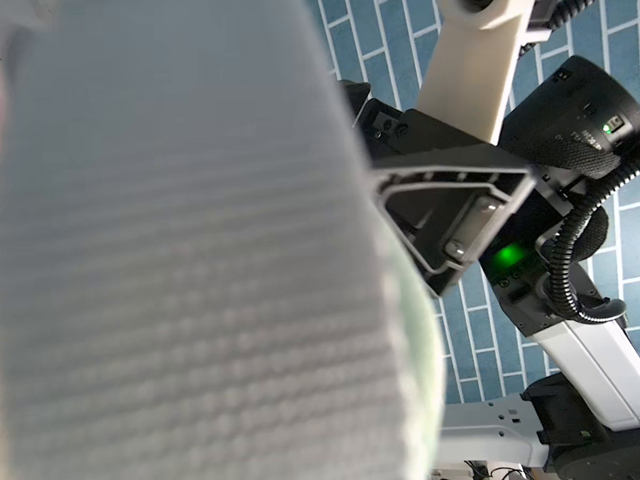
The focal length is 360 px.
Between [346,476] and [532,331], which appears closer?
[346,476]

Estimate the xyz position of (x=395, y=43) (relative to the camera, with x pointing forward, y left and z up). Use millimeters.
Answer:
(609, -116, 292)

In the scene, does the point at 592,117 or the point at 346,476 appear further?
the point at 592,117

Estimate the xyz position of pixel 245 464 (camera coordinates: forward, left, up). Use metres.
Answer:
(0.056, 0.012, -0.034)

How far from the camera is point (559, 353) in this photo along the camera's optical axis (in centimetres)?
32.2

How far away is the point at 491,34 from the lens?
16.9 centimetres

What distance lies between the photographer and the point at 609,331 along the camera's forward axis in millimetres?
312

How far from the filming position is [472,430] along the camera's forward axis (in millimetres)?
427

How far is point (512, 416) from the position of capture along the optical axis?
432mm

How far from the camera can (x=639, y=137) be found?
211mm

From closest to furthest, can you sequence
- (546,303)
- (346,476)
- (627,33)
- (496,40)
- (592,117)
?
(346,476) → (496,40) → (592,117) → (546,303) → (627,33)

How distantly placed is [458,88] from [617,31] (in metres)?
0.568

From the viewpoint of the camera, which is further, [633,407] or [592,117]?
[633,407]

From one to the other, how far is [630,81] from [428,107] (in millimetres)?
579

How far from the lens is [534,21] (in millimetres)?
164

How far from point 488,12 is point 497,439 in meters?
0.410

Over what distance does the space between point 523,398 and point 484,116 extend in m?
0.391

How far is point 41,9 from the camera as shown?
0.296 m

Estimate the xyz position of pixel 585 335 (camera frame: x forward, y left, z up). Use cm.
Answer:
(31.5, -21.2, -7.3)

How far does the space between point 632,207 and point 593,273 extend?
0.111 m

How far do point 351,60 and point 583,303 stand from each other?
487mm

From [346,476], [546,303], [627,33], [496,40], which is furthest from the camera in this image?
[627,33]

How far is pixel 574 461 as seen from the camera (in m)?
0.395
